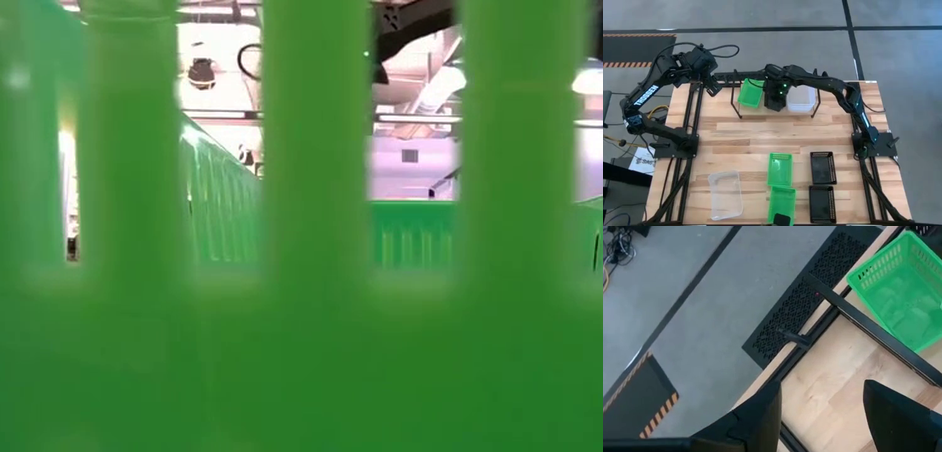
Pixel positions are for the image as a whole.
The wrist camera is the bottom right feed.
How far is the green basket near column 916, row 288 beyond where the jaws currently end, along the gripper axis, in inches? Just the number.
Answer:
11.7
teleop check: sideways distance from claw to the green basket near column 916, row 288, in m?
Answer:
right by 0.175
